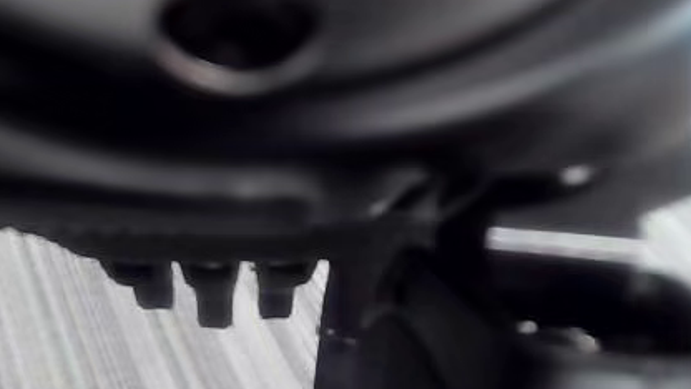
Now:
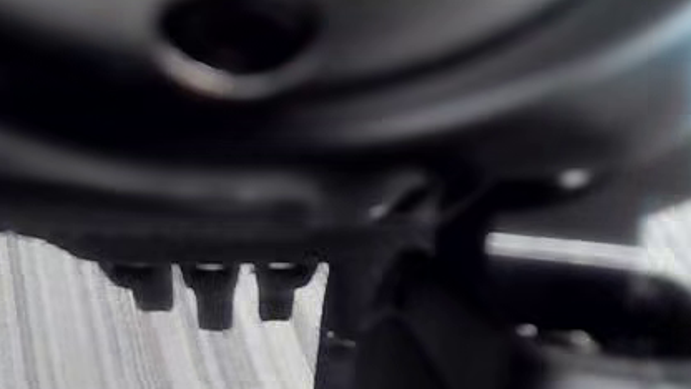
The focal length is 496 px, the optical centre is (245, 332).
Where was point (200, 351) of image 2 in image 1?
[183, 380]
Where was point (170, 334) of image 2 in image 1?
[149, 367]
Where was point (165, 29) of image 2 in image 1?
on the gripper
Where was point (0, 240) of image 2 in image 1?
out of view
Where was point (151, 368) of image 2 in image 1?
out of view
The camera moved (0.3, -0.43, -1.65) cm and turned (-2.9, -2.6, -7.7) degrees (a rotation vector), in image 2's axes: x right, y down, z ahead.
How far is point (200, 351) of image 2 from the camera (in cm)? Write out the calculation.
Same point in image 1: (183, 380)
Lens distortion: small
With the camera's turn undone = (183, 380) rotated by (2.9, 2.6, 7.7) degrees = (202, 348)
Parallax in y = 348 - 351 = -3 px, too small to triangulate
Depth by eye ~ 59.0 cm
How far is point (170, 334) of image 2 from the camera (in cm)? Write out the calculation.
Same point in image 1: (149, 367)
Lens distortion: small
With the camera's turn undone = (149, 367) rotated by (2.9, 2.6, 7.7) degrees = (170, 330)
Parallax in y = 330 - 334 = -4 px, too small to triangulate
Depth by eye ~ 58.4 cm
